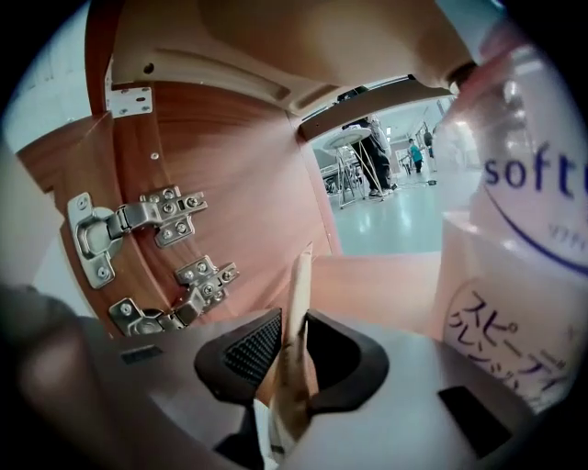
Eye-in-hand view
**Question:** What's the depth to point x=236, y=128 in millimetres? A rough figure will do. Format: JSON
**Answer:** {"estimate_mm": 154}

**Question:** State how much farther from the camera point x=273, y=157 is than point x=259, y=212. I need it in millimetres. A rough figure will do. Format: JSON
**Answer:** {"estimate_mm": 28}

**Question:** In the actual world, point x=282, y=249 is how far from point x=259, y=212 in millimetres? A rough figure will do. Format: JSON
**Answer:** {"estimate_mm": 63}

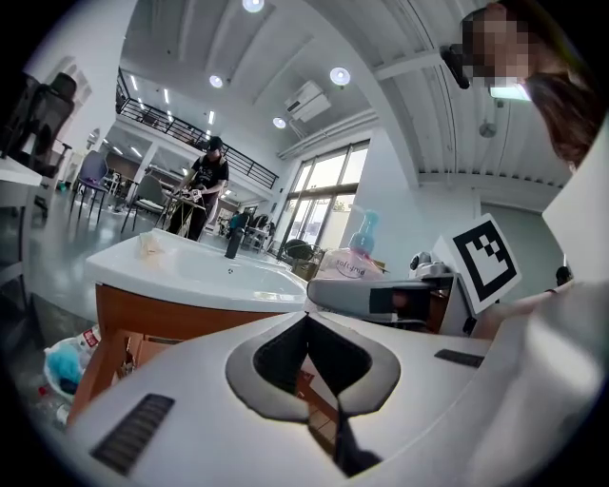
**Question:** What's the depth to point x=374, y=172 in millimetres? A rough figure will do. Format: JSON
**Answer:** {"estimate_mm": 2894}

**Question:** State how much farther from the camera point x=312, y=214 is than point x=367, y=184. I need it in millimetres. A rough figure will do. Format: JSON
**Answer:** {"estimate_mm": 1571}

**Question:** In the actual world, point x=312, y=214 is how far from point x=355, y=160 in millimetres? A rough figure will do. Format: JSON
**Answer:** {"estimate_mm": 2124}

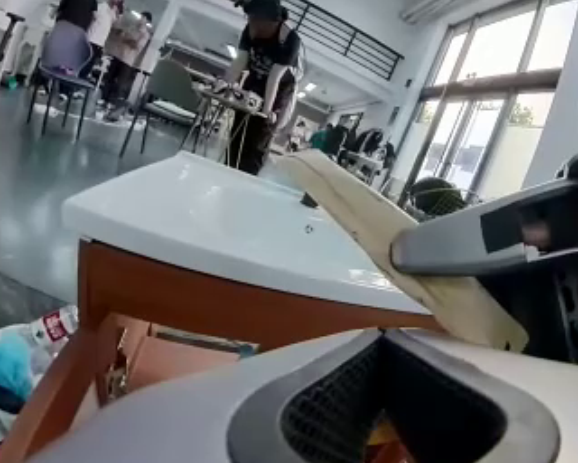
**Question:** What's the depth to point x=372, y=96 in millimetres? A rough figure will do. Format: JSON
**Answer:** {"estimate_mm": 5870}

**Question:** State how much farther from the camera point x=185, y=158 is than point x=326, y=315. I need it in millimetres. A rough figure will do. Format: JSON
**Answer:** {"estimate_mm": 283}

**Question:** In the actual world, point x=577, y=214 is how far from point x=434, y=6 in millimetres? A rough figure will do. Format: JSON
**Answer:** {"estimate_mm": 6899}

